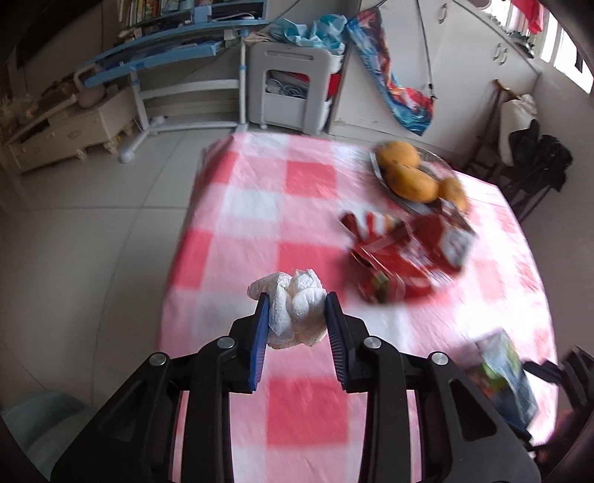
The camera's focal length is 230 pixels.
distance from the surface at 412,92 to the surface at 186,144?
About 43 inches

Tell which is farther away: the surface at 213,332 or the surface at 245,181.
The surface at 245,181

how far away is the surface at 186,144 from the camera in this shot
About 38 inches

